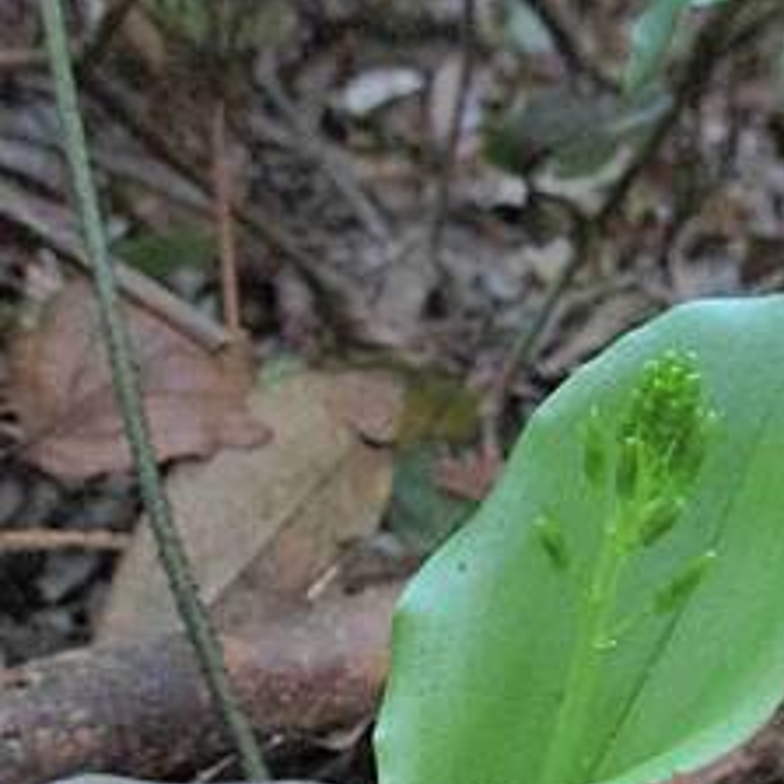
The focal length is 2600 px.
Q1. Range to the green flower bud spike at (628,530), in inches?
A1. 13.8

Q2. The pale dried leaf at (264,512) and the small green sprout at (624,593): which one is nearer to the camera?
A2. small green sprout

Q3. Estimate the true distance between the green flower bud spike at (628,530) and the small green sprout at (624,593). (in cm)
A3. 2.6

